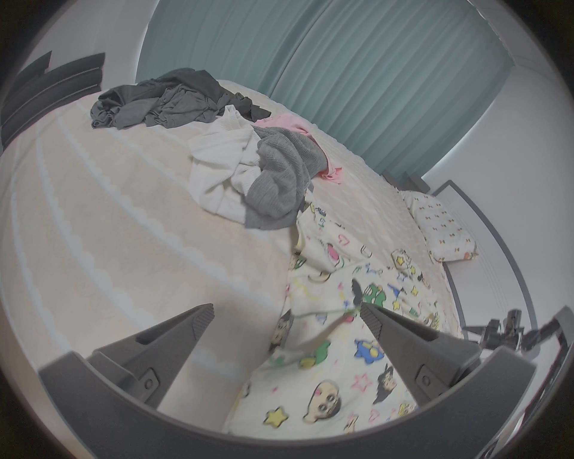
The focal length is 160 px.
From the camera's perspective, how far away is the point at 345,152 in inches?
34.97

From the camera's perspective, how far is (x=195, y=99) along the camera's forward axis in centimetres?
27.4

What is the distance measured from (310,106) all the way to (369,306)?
1.432 meters

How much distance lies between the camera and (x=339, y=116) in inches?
42.11

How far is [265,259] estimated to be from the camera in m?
0.187

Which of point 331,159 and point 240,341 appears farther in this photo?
point 331,159

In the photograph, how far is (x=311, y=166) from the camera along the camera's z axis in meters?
0.336

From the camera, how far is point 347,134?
1166 millimetres

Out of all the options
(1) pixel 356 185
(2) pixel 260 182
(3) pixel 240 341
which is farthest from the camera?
(1) pixel 356 185

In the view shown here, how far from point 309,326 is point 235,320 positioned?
0.270 feet

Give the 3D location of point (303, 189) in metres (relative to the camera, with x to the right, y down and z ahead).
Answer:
(0.027, -0.063, 0.243)

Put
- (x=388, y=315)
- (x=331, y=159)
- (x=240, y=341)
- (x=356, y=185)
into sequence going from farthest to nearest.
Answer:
(x=331, y=159), (x=356, y=185), (x=240, y=341), (x=388, y=315)

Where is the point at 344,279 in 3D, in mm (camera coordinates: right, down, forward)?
(71, 62, 179)

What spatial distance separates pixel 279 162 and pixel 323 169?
202 millimetres

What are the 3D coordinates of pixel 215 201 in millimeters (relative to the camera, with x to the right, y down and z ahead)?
(-88, -35, 181)

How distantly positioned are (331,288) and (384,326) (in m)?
0.104

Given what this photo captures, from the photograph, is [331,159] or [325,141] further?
[325,141]

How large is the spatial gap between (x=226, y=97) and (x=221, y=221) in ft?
1.398

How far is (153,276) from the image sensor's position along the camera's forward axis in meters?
0.113

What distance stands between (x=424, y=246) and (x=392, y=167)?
42.67 inches

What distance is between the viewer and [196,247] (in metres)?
0.152

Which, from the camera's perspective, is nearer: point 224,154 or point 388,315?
point 388,315

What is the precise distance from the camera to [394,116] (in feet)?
3.143
